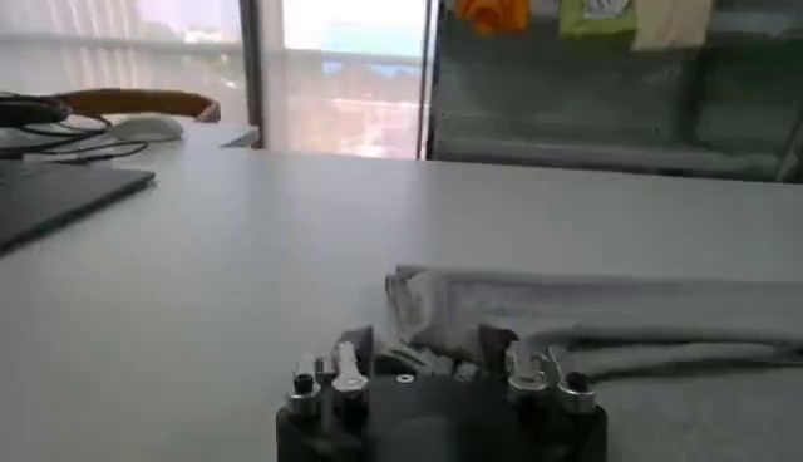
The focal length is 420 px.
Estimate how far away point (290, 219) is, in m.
0.392
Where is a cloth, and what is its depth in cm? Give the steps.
Position in the image: (673, 21)
Endpoints: (636, 25), (708, 25)
Span in the image = 708 - 636 = 72 px
True span ~ 18.6 cm
Depth = focal length * true span / span in the image = 420 * 18.6 / 72 = 108.5 cm
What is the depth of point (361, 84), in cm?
166.4
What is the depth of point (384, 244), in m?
0.353
